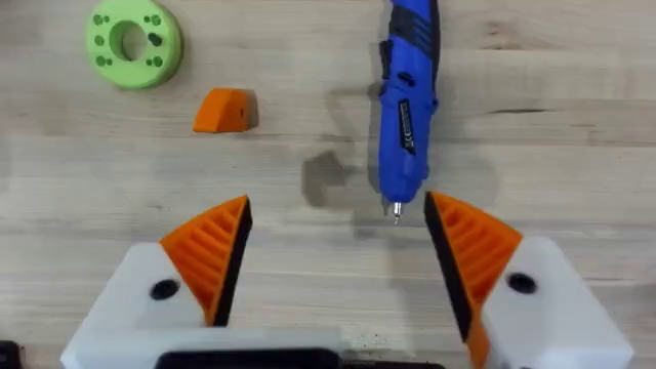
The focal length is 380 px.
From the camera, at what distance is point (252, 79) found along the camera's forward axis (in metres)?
0.379

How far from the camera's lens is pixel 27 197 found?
414 mm

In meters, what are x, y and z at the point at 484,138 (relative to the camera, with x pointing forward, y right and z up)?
(0.376, 0.153, 0.040)

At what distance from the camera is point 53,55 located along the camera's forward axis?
38.6 centimetres

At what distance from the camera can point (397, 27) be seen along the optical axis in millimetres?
333

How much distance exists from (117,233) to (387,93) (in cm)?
32.8

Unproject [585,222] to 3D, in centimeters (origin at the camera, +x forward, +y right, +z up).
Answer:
(38.4, 26.0, -4.5)

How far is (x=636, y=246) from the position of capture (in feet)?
1.261

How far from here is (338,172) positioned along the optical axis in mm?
390

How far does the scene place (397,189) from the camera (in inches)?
13.68

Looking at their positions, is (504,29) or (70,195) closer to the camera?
(504,29)

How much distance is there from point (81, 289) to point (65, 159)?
0.150 m

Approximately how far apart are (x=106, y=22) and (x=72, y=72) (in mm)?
70

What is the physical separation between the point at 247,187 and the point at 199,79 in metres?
0.120

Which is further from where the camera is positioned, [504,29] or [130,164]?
[130,164]

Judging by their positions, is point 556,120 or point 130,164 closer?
point 556,120

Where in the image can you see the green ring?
(134, 41)

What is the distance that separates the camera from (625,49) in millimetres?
355
